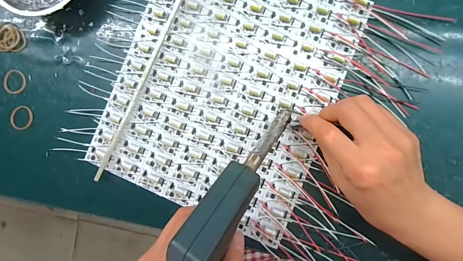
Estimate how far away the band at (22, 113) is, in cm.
33.3
